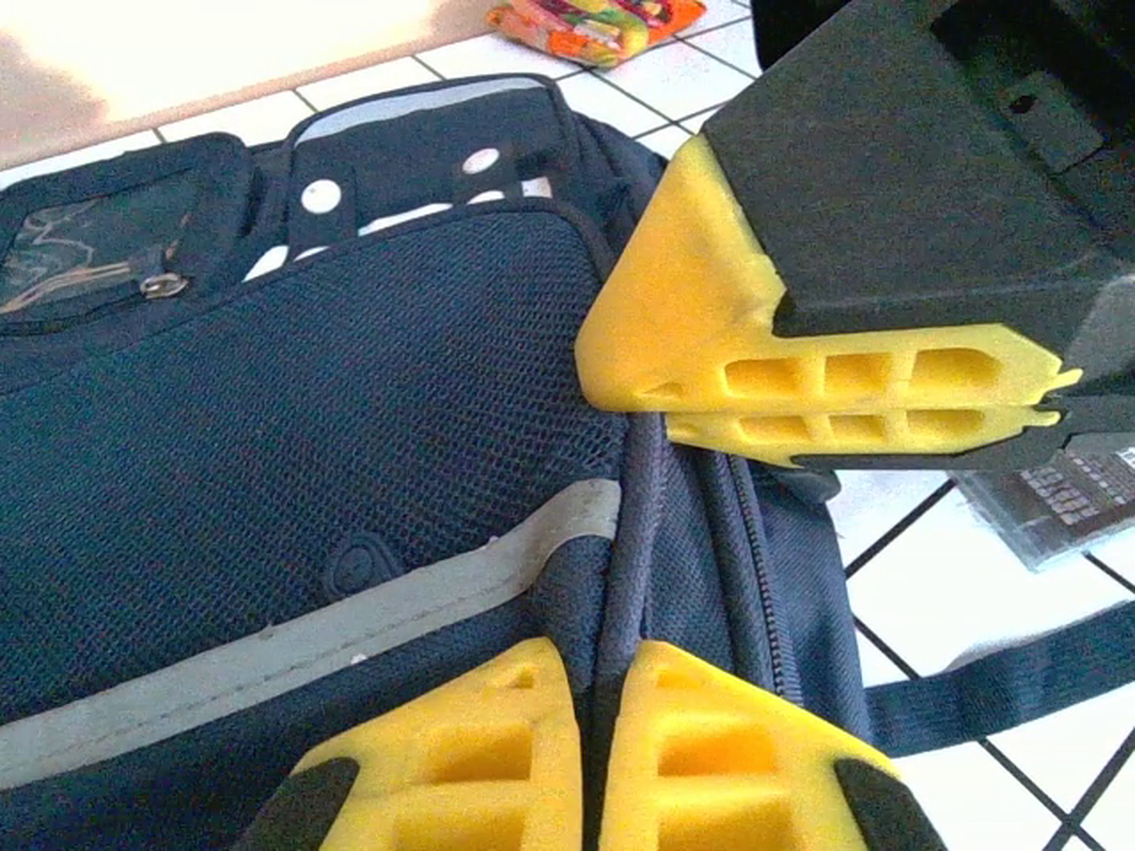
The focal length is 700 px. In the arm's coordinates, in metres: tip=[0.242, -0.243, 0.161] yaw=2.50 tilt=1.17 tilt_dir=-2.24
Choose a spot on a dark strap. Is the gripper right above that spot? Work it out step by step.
Dark strap: pixel (994, 681)
Spot straight below the gripper: (574, 684)
Error right in the picture ≈ 0.156 m
Error up in the picture ≈ 0.057 m
Picture right, in the arm's axes = (cos(yaw), sin(yaw)) = (cos(2.50), sin(2.50)) = (-0.801, 0.598)
Picture up, in the arm's axes = (-sin(yaw), cos(yaw)) = (-0.598, -0.801)
Move = error right * picture right + error up * picture up = 0.156 * (-0.801, 0.598) + 0.057 * (-0.598, -0.801) = (-0.159, 0.048) m
Target = tip + move = (0.242, -0.243) + (-0.159, 0.048) = (0.083, -0.195) m
Length of the move = sqrt((-0.159)^2 + 0.048^2) = 0.166 m
Lined up (within 0.02 m)? 0.166 >= 0.02, so no
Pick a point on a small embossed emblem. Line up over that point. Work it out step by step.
Small embossed emblem: pixel (355, 566)
Spot straight below the gripper: (574, 684)
Error right in the picture ≈ -0.041 m
Error up in the picture ≈ 0.033 m
Picture right, in the arm's axes = (cos(yaw), sin(yaw)) = (cos(2.50), sin(2.50)) = (-0.801, 0.598)
Picture up, in the arm's axes = (-sin(yaw), cos(yaw)) = (-0.598, -0.801)
Move = error right * picture right + error up * picture up = -0.041 * (-0.801, 0.598) + 0.033 * (-0.598, -0.801) = (0.013, -0.051) m
Target = tip + move = (0.242, -0.243) + (0.013, -0.051) = (0.255, -0.294) m
Length of the move = sqrt(0.013^2 + (-0.051)^2) = 0.053 m
Lined up before the move (within 0.02 m)? 0.053 >= 0.02, so no
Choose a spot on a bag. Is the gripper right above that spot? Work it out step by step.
Bag: pixel (320, 406)
Spot straight below the gripper: (574, 684)
Error right in the picture ≈ -0.058 m
Error up in the picture ≈ 0.078 m
Picture right, in the arm's axes = (cos(yaw), sin(yaw)) = (cos(2.50), sin(2.50)) = (-0.801, 0.598)
Picture up, in the arm's axes = (-sin(yaw), cos(yaw)) = (-0.598, -0.801)
Move = error right * picture right + error up * picture up = -0.058 * (-0.801, 0.598) + 0.078 * (-0.598, -0.801) = (0.000, -0.097) m
Target = tip + move = (0.242, -0.243) + (0.000, -0.097) = (0.242, -0.340) m
Length of the move = sqrt(0.000^2 + (-0.097)^2) = 0.097 m
Lined up (within 0.02 m)? 0.097 >= 0.02, so no
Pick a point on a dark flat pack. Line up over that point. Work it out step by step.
Dark flat pack: pixel (1064, 506)
Spot straight below the gripper: (574, 684)
Error right in the picture ≈ 0.211 m
Error up in the picture ≈ 0.127 m
Picture right, in the arm's axes = (cos(yaw), sin(yaw)) = (cos(2.50), sin(2.50)) = (-0.801, 0.598)
Picture up, in the arm's axes = (-sin(yaw), cos(yaw)) = (-0.598, -0.801)
Move = error right * picture right + error up * picture up = 0.211 * (-0.801, 0.598) + 0.127 * (-0.598, -0.801) = (-0.245, 0.024) m
Target = tip + move = (0.242, -0.243) + (-0.245, 0.024) = (-0.003, -0.219) m
Length of the move = sqrt((-0.245)^2 + 0.024^2) = 0.246 m
Lined up before the move (within 0.02 m)? 0.246 >= 0.02, so no
